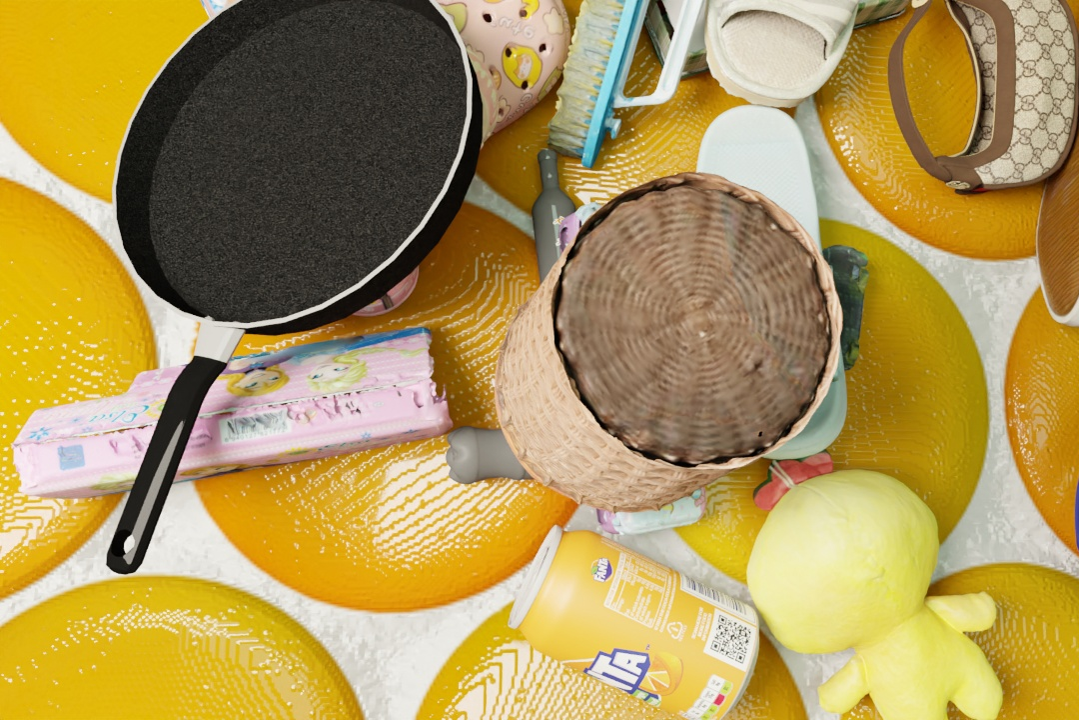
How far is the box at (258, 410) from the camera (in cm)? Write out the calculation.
Opposite edges: (13, 452), (434, 380)
Physical span across the view ≈ 25.3 cm
Span in the image = √((434 - 13)² + (452 - 380)²) = 427 px
Focal length ≈ 920 px
Depth = focal length × physical span / span in the image = 920 × 25.3 / 427 = 54.5 cm
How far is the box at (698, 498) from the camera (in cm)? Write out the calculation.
Opposite edges: (560, 219), (678, 528)
Physical span across the view ≈ 21.5 cm
Span in the image = √((678 - 560)² + (528 - 219)²) = 331 px
Depth = focal length × physical span / span in the image = 920 × 21.5 / 331 = 59.8 cm
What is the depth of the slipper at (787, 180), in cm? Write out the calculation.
Opposite edges: (740, 105), (820, 452)
Physical span across the view ≈ 23.5 cm
Span in the image = √((820 - 740)² + (452 - 105)²) = 356 px
Depth = focal length × physical span / span in the image = 920 × 23.5 / 356 = 60.7 cm
